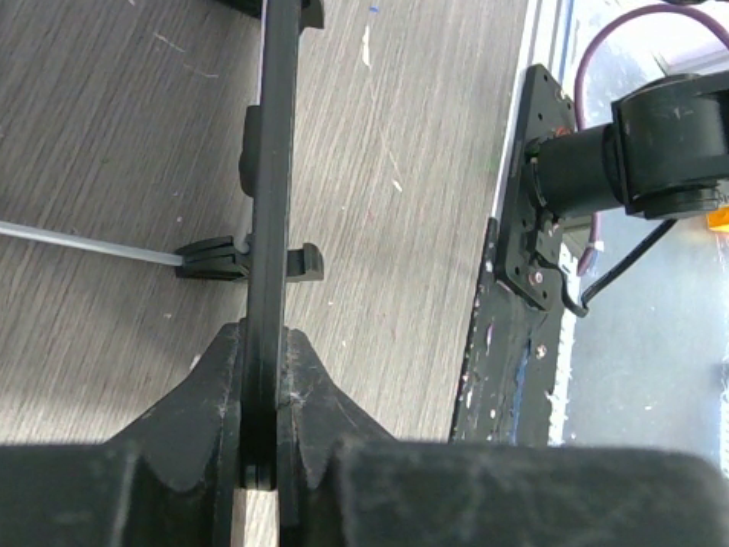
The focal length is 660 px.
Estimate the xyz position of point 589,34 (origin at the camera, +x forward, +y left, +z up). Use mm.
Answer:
(667, -213, 231)

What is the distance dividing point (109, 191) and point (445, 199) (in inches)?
9.77

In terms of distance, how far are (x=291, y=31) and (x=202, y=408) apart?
62mm

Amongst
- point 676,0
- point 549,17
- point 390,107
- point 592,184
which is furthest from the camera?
point 549,17

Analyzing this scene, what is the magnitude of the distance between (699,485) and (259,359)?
0.242 ft

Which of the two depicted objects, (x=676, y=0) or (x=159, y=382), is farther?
(x=159, y=382)

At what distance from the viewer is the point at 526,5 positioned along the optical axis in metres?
0.583

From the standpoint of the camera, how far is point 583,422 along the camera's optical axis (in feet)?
1.824

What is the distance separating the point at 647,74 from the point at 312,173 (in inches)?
21.88

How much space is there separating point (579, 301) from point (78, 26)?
1.464ft

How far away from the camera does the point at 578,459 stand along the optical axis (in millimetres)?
36

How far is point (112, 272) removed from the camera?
0.267 m

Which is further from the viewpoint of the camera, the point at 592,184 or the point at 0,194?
the point at 592,184

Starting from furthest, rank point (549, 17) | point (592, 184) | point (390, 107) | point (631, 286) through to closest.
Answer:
point (631, 286) > point (549, 17) > point (592, 184) > point (390, 107)

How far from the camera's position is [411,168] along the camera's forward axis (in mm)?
434

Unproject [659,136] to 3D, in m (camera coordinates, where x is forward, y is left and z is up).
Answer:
(0.445, -0.184, 0.087)

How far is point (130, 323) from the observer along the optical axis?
27.1 centimetres

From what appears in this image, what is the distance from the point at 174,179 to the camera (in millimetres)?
296

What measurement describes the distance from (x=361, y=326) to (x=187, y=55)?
174 millimetres

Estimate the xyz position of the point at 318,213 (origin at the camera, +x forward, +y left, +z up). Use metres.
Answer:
(0.365, 0.026, 0.033)

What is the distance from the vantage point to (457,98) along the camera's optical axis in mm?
485

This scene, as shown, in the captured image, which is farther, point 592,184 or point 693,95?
point 592,184

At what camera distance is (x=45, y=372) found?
241 mm
